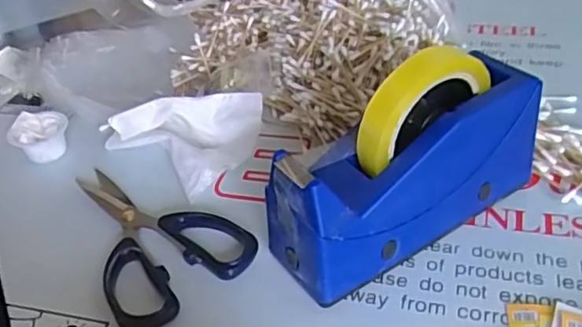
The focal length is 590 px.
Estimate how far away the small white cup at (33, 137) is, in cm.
55.8
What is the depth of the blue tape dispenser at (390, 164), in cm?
40.9
